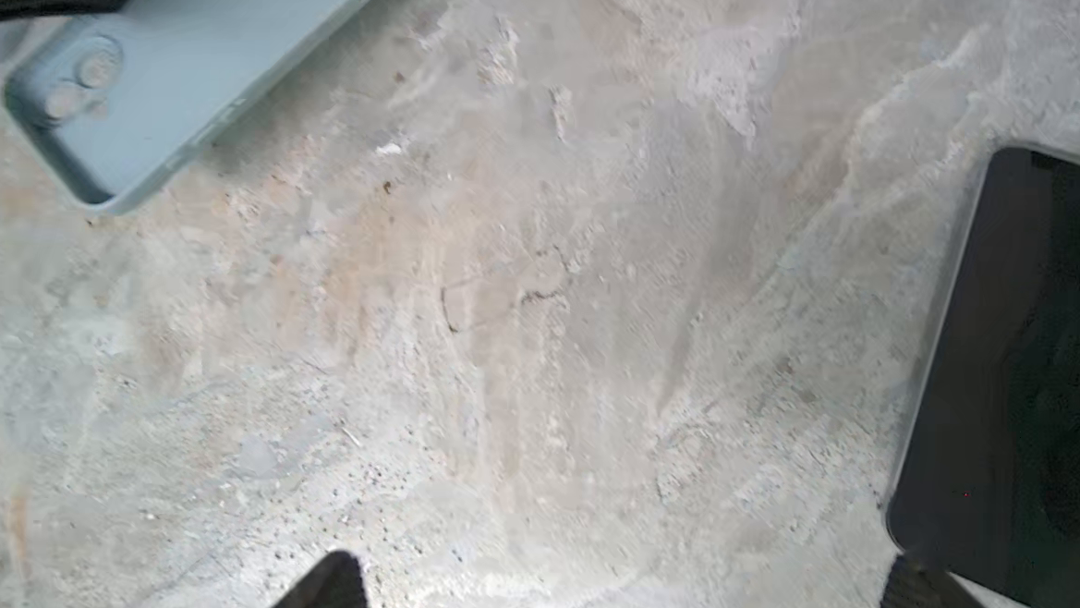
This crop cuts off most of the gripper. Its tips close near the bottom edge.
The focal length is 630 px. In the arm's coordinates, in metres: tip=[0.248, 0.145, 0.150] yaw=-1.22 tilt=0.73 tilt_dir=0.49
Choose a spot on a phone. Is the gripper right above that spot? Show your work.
Phone: at (1004, 510)
Spot straight below the gripper: (661, 478)
Offset right in the picture ~ 0.116 m
Offset up in the picture ~ -0.007 m
Picture right, in the arm's axes = (cos(yaw), sin(yaw)) = (cos(-1.22), sin(-1.22)) = (0.344, -0.939)
Picture up, in the arm's axes = (-sin(yaw), cos(yaw)) = (0.939, 0.344)
Move = offset right * picture right + offset up * picture up = 0.116 * (0.344, -0.939) + (-0.007) * (0.939, 0.344) = (0.033, -0.111) m
Target = tip + move = (0.248, 0.145) + (0.033, -0.111) = (0.281, 0.034) m
Length of the move = sqrt(0.033**2 + (-0.111)**2) = 0.116 m
Lined up (within 0.02 m)? 0.116 >= 0.02, so no
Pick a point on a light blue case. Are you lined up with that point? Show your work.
Light blue case: at (129, 91)
Spot straight below the gripper: (661, 478)
Offset right in the picture ~ -0.208 m
Offset up in the picture ~ 0.140 m
Picture right, in the arm's axes = (cos(yaw), sin(yaw)) = (cos(-1.22), sin(-1.22)) = (0.344, -0.939)
Picture up, in the arm's axes = (-sin(yaw), cos(yaw)) = (0.939, 0.344)
Move = offset right * picture right + offset up * picture up = -0.208 * (0.344, -0.939) + 0.140 * (0.939, 0.344) = (0.060, 0.243) m
Target = tip + move = (0.248, 0.145) + (0.060, 0.243) = (0.308, 0.388) m
Length of the move = sqrt(0.060**2 + 0.243**2) = 0.250 m
Lined up (within 0.02 m)? 0.250 >= 0.02, so no
